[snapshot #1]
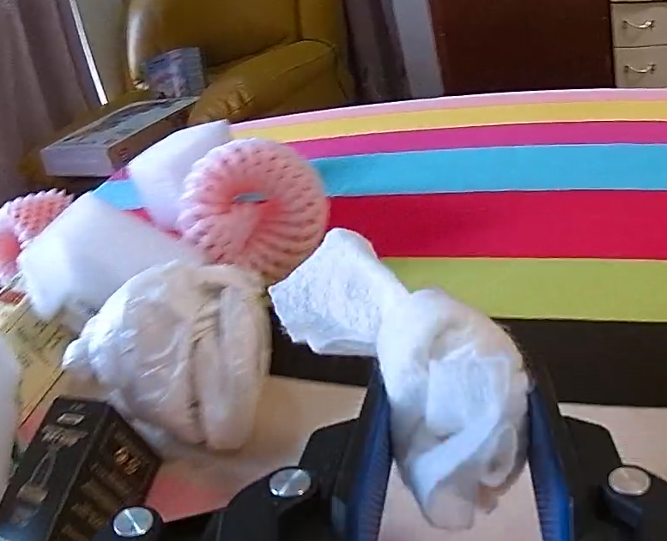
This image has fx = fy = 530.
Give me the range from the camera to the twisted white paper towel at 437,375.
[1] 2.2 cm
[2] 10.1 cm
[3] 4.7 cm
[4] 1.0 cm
2

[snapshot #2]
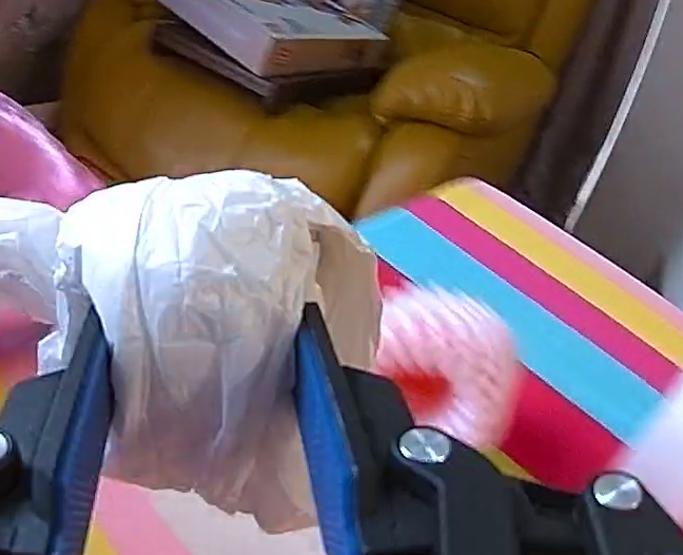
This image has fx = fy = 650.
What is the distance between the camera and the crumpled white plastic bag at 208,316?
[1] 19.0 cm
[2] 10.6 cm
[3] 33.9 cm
2

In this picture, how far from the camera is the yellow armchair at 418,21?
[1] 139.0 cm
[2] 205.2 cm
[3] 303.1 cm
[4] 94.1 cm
1

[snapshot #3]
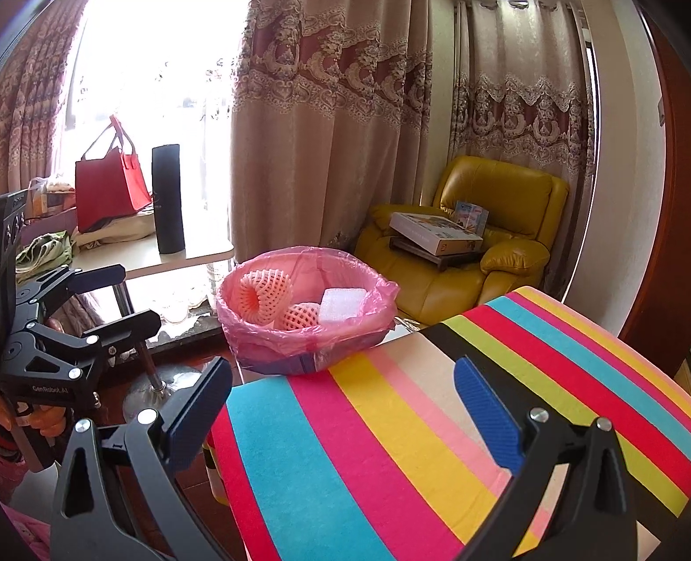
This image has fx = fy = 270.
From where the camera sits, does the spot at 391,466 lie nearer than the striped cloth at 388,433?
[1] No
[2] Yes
2

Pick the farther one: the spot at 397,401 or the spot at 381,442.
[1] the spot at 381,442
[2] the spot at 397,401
2

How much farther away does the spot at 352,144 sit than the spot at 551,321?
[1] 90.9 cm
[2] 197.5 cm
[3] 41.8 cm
1

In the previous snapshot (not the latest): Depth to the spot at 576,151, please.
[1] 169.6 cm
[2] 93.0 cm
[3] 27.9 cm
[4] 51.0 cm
1

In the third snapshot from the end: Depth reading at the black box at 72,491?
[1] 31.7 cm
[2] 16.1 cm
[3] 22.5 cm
2

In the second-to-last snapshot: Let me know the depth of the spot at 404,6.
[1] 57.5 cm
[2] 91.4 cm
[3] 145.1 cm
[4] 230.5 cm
3

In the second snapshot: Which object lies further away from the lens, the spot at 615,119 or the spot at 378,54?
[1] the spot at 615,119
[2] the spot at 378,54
1

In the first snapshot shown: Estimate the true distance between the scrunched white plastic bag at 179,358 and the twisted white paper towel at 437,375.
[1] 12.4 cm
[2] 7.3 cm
1

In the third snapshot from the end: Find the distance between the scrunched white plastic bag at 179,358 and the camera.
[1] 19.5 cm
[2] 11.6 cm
1

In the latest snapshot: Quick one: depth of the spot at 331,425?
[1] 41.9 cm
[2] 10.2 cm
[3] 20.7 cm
3

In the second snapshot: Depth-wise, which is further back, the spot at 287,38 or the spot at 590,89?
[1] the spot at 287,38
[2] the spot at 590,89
2

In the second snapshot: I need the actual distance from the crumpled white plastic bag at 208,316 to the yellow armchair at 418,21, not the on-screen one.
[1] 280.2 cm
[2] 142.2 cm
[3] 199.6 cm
2

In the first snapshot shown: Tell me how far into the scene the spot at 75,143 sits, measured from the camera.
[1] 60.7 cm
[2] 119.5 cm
2

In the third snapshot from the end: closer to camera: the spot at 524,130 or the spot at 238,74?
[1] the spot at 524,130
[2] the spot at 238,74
1

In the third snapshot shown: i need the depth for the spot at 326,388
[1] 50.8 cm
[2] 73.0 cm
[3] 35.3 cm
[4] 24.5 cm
4

